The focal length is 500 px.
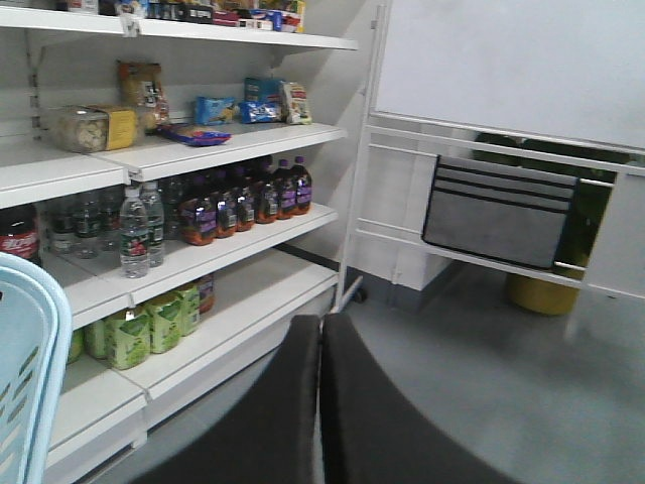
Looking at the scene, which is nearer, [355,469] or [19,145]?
[355,469]

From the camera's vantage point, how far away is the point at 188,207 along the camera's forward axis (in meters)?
1.398

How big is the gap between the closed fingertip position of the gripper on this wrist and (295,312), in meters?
1.666

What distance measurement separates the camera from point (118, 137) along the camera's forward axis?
3.850 feet

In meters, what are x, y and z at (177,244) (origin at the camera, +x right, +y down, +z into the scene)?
(-0.409, 0.053, 1.434)

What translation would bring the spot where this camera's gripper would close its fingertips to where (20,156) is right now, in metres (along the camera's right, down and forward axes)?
(-0.636, -0.178, 0.948)

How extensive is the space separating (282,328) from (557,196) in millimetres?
967

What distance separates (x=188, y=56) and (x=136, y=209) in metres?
0.599

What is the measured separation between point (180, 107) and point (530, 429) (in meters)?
1.445

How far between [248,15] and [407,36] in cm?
47.3

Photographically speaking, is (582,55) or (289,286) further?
(289,286)

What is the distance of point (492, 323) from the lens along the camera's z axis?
2050mm

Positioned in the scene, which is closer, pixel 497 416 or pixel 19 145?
pixel 19 145

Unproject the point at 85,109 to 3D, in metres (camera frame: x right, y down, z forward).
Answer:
(-0.535, -0.267, 1.145)

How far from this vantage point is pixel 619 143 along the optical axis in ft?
4.414

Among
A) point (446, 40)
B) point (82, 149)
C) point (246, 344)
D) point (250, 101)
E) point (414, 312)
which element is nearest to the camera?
point (82, 149)

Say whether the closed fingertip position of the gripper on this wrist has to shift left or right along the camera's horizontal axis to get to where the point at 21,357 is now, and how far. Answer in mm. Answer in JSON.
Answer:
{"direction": "left", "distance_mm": 182}

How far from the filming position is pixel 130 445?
126.2 centimetres

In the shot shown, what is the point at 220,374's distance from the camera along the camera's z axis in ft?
4.882

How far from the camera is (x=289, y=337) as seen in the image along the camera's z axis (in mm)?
102

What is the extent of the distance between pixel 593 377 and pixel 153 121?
5.528 ft

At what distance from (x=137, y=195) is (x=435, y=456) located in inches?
46.31

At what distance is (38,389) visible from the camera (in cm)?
27.2

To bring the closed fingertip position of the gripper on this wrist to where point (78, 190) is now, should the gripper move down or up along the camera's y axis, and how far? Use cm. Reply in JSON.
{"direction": "up", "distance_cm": 10.1}

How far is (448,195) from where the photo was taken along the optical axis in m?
1.560

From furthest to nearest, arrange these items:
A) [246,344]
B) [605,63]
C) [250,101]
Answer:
[250,101] > [246,344] > [605,63]

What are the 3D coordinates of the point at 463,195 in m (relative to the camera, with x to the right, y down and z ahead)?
(0.441, -0.096, 1.541)
